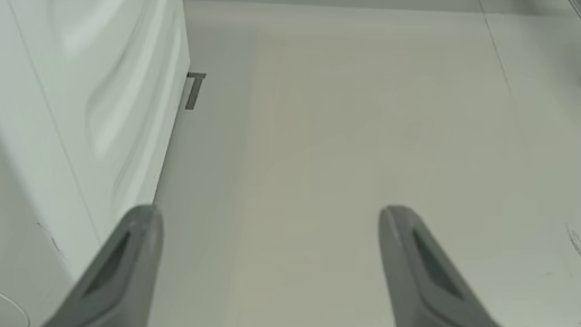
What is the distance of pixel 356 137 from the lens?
0.748 m

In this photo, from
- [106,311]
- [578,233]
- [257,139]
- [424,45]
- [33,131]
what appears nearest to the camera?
[106,311]

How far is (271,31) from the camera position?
94.4 centimetres

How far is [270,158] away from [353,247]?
17.0 cm

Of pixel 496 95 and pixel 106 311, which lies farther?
pixel 496 95

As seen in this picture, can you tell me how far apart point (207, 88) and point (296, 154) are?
7.53 inches

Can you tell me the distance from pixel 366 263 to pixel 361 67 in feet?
1.214

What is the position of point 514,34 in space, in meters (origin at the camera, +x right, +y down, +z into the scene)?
(0.359, -0.209, 0.942)

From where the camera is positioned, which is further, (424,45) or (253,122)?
(424,45)

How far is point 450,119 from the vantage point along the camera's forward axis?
779 mm

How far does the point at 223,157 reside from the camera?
71.4cm

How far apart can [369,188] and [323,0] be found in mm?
465

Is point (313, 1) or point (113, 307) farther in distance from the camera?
point (313, 1)

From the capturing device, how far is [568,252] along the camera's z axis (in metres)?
0.618

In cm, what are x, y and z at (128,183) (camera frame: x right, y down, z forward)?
(-16.2, 1.9, 53.2)

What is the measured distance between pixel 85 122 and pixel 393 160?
416 millimetres

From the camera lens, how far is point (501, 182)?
693 mm

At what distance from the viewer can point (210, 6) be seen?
1.001m

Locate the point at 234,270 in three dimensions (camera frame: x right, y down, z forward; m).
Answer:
(-0.063, 0.114, 0.583)

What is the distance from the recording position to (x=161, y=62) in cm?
66.4

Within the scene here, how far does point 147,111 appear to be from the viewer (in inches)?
23.74

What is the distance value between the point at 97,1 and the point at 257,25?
1.715 ft

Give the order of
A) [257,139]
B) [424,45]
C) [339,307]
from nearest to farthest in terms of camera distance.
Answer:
1. [339,307]
2. [257,139]
3. [424,45]
